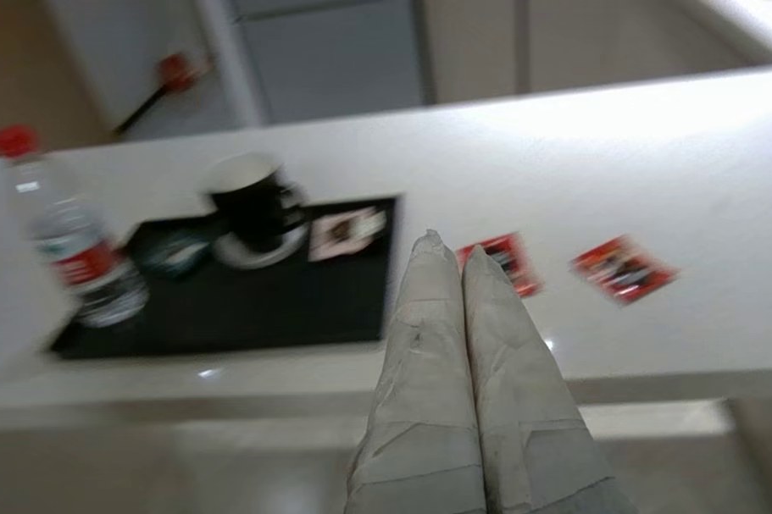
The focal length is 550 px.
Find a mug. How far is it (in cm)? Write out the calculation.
Pixel: (258, 201)
Opposite edges: (225, 159), (283, 237)
Size in pixels = sqrt((283 - 225)^2 + (237 - 159)^2) = 97 px
Physical size: about 10.9 cm
Distance from the camera = focal length * physical size / size in pixels = 550 * 10.9 / 97 = 61.8 cm
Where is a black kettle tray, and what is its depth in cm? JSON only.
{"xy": [291, 303], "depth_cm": 58.1}
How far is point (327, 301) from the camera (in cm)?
57.6
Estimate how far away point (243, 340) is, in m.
0.531
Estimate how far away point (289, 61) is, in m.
1.973
